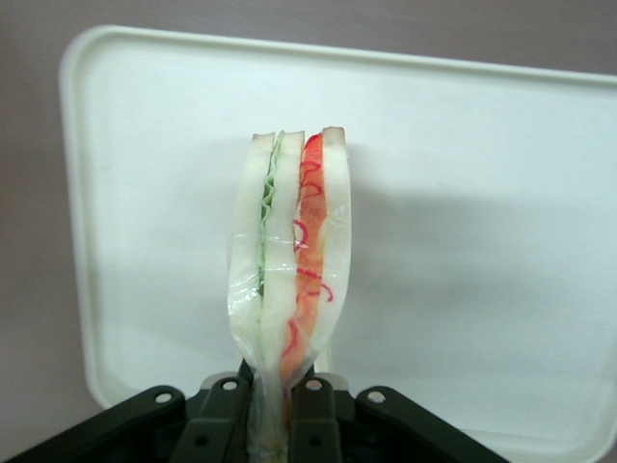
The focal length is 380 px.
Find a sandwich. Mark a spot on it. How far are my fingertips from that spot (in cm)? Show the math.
Where the fingertips would meet: pixel (283, 356), depth ≈ 16.3 cm
Sandwich: pixel (288, 260), depth ≈ 13.2 cm
Forward = object depth − fingertip depth = 13.2 − 16.3 = -3.1 cm
Right of the fingertips ≈ 0.4 cm
Down from the fingertips ≈ -4.4 cm
Straight-line distance = √(forward² + right² + down²) = √((-3.1)² + 0.4² + (-4.4)²) = 5.4 cm
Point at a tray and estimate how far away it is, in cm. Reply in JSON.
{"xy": [482, 212], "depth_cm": 23.2}
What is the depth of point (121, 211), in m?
0.245
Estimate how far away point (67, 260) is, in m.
0.260
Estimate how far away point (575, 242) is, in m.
0.233
